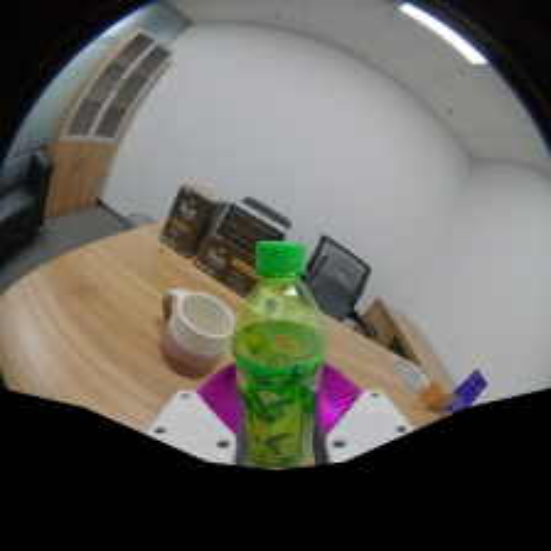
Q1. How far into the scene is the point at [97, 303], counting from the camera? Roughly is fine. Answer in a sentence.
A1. The z-distance from the camera to the point at [97, 303] is 0.2 m.

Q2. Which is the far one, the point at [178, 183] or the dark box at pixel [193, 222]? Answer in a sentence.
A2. When the point at [178, 183] and the dark box at pixel [193, 222] are compared by camera distance, the farther is the point at [178, 183].

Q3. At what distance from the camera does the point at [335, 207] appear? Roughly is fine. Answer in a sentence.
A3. Looking through the camera, the point at [335, 207] is about 1.6 m away.

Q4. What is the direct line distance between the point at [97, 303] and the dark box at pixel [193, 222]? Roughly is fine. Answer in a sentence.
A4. The distance from the point at [97, 303] to the dark box at pixel [193, 222] is 0.3 m.

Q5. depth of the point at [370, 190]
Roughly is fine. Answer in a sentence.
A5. The distance from the camera to the point at [370, 190] is 1.5 m.

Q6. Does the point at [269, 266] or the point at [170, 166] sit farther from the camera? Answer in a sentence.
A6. Out of the point at [269, 266] and the point at [170, 166], the one further from the camera is the point at [170, 166].

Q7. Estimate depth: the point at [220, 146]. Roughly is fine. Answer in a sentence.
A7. From the lens, the point at [220, 146] is about 1.5 m away.

